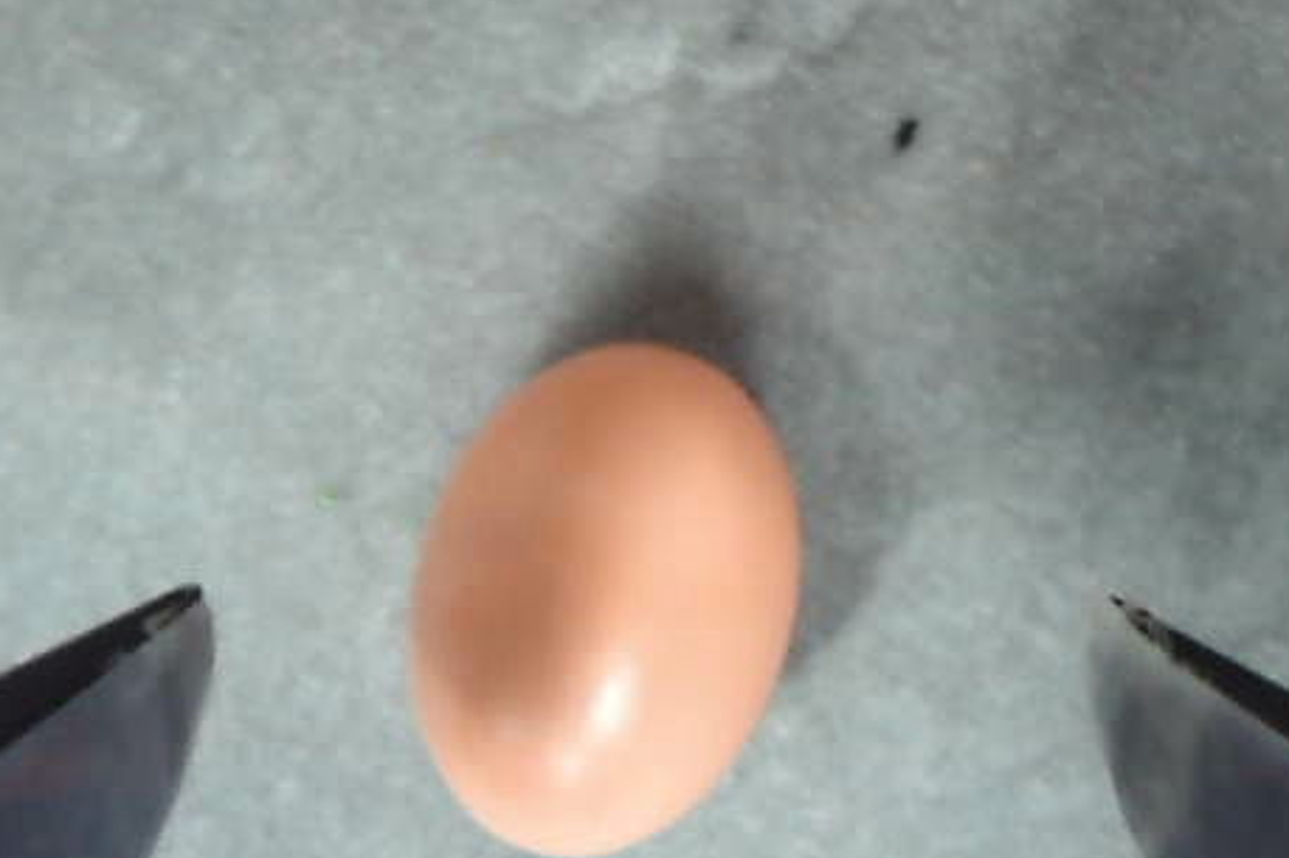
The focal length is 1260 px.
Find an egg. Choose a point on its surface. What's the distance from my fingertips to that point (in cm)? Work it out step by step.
Where the fingertips would meet: pixel (674, 623), depth ≈ 13.4 cm
Egg: pixel (612, 549), depth ≈ 12.9 cm
Forward = object depth - fingertip depth = 12.9 - 13.4 = -0.5 cm
Right of the fingertips ≈ -0.6 cm
Down from the fingertips ≈ -0.8 cm
Distance = sqrt(forward^2 + right^2 + down^2) = sqrt((-0.5)^2 + (-0.6)^2 + (-0.8)^2) = 1.1 cm
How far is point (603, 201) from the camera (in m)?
0.16
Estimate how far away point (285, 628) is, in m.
0.17
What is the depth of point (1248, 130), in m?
0.15
